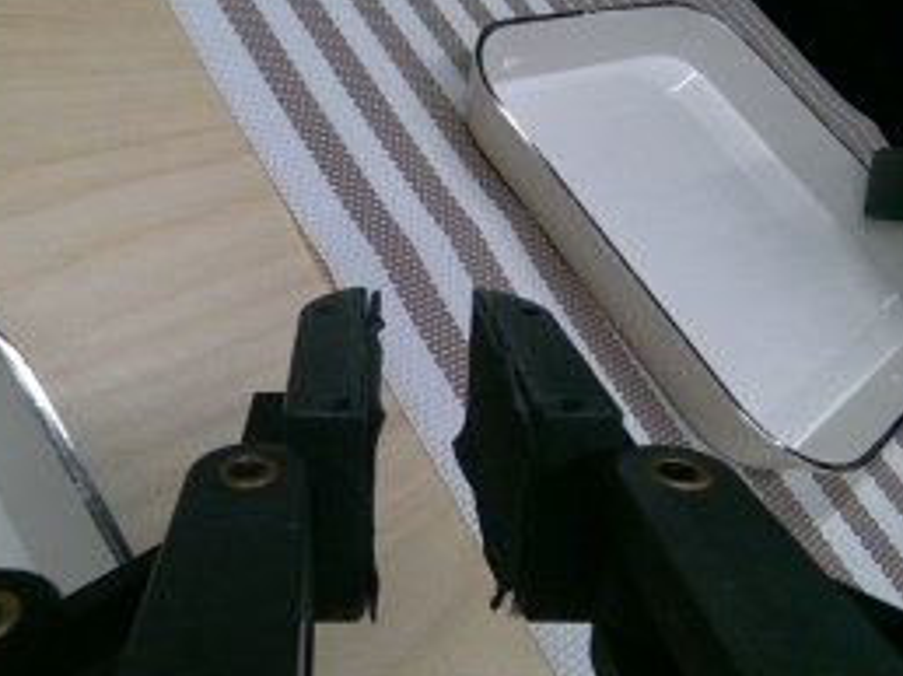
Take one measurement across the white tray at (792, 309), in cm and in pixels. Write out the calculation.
Real span: about 16.6 cm
Edge pixels: (517, 21), (895, 420)
Span in pixels = sqrt((895 - 517)^2 + (420 - 21)^2) = 550 px
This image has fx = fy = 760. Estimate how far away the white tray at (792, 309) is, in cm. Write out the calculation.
Distance = focal length * real span / span in pixels = 760 * 16.6 / 550 = 22.9 cm
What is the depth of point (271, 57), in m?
0.20
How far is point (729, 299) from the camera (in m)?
0.23
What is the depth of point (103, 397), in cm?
13.9
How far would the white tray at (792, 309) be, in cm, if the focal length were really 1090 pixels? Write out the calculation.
Distance = focal length * real span / span in pixels = 1090 * 16.6 / 550 = 32.9 cm
